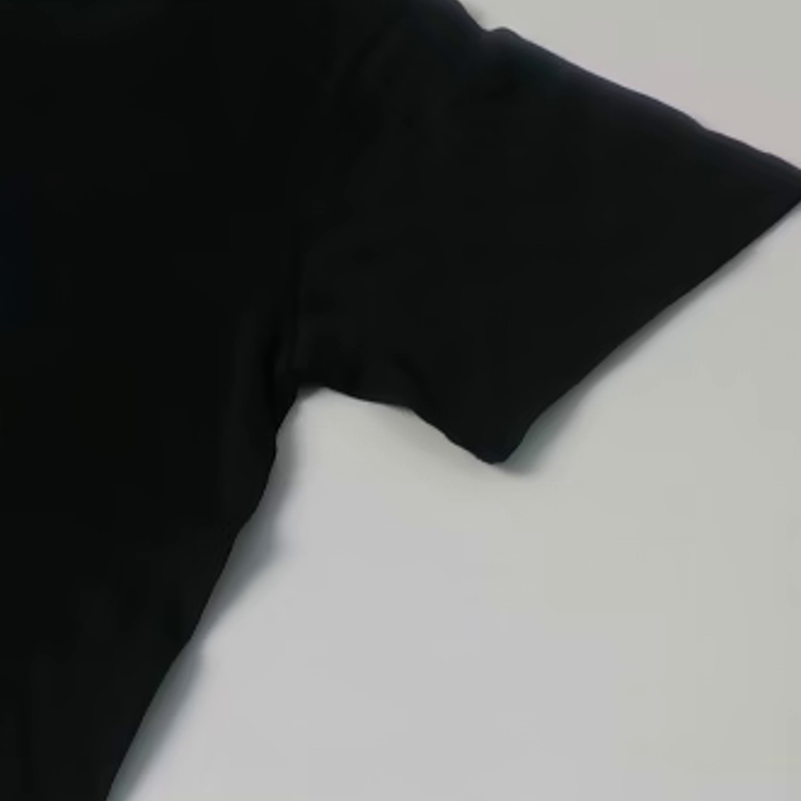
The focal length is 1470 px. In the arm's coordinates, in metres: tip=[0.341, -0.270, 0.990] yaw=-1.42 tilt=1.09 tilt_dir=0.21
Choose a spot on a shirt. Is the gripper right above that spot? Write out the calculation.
Shirt: at (502, 267)
Spot straight below the gripper: below the image
Error right in the image ≈ 0.045 m
Error up in the image ≈ 0.262 m
Image right, in the arm's axes = (cos(yaw), sin(yaw)) = (cos(-1.42), sin(-1.42)) = (0.150, -0.989)
Image up, in the arm's axes = (-sin(yaw), cos(yaw)) = (0.989, 0.150)
Move = error right × image right + error up × image up = 0.045 × (0.150, -0.989) + 0.262 × (0.989, 0.150) = (0.266, -0.005) m
Goal = tip + move = (0.341, -0.270) + (0.266, -0.005) = (0.607, -0.275) m
Distance to move = √(0.266² + (-0.005)²) = 0.266 m
Lined up (within 0.02 m)? 0.266 ≥ 0.02, so no
